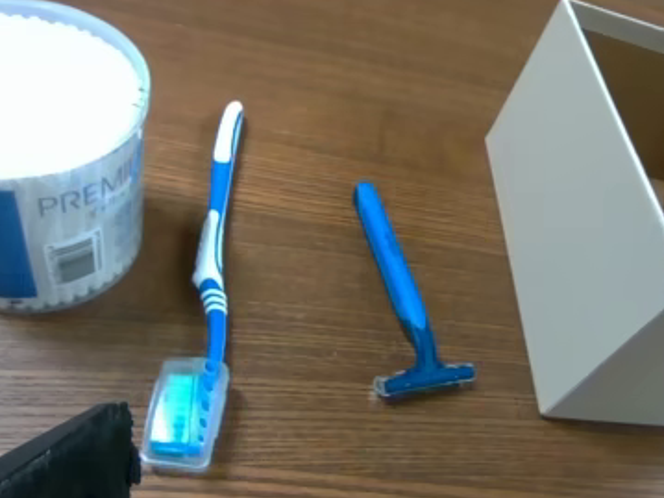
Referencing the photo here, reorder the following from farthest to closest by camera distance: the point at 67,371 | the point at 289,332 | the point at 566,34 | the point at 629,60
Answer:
1. the point at 629,60
2. the point at 566,34
3. the point at 289,332
4. the point at 67,371

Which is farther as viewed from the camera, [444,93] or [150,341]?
[444,93]

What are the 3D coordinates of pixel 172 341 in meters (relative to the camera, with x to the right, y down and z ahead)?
(-0.060, 0.035, 0.246)

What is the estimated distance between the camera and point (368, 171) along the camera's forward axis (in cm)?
32.9

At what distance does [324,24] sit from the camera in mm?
409

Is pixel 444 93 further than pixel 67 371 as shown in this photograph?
Yes

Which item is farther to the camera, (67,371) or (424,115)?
(424,115)

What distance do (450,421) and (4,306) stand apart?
0.173 metres

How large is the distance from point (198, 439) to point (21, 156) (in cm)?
10.5

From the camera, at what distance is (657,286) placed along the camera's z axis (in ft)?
0.624

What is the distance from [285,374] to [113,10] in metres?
0.248

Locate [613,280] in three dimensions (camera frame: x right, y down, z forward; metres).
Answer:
(0.107, 0.012, 0.216)

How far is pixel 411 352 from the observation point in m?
0.264

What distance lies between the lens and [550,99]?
289 millimetres

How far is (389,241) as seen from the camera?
284 mm

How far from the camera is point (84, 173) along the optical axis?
19.5cm

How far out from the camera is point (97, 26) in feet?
0.735

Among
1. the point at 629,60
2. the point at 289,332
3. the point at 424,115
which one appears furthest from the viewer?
the point at 424,115

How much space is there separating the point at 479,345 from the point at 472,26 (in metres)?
0.291

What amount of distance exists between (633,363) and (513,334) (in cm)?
7.1

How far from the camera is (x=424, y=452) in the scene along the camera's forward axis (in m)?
0.238

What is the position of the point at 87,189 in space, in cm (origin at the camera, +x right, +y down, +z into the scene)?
(-7.5, -1.9, 20.2)

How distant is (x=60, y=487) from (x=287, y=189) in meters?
0.231
